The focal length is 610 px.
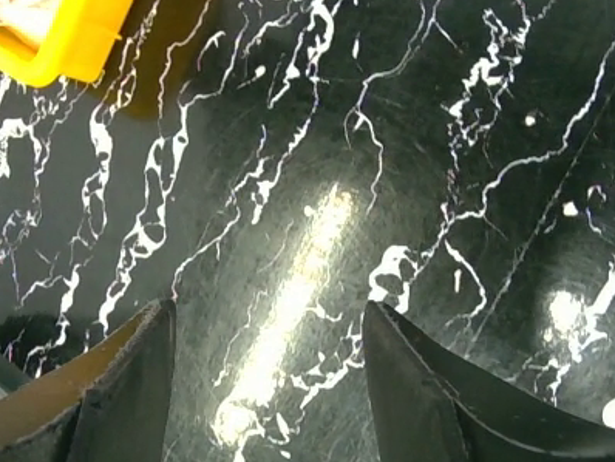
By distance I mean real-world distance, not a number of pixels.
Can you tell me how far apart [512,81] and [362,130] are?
8.1 cm

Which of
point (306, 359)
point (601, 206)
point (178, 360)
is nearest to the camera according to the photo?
point (601, 206)

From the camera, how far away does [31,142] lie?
1.386 ft

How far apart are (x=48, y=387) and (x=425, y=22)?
296 mm

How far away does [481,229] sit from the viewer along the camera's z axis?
0.318m

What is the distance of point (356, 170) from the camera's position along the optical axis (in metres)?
0.342

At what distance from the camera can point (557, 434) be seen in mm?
70

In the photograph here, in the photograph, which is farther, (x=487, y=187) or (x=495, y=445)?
(x=487, y=187)

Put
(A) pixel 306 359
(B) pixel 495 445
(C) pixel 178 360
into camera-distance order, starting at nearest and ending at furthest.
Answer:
(B) pixel 495 445 < (A) pixel 306 359 < (C) pixel 178 360

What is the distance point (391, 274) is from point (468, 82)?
109mm

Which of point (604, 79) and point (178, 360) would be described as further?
point (178, 360)

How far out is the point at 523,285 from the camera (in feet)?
1.017

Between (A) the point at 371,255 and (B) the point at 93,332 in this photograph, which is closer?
(A) the point at 371,255

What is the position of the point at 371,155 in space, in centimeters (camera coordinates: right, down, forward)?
(3.5, -4.2, 33.9)

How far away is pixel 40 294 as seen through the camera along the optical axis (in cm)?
41.5

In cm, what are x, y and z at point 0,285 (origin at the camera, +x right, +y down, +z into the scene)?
(-22.4, 3.9, 42.8)

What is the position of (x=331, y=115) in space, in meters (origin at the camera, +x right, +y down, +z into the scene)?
(0.013, -0.066, 0.347)

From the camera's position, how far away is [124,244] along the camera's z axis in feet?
1.288

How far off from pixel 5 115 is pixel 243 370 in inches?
10.20

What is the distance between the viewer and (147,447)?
0.115 m

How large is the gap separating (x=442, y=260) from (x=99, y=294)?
0.737 feet

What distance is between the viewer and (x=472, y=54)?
0.323 meters
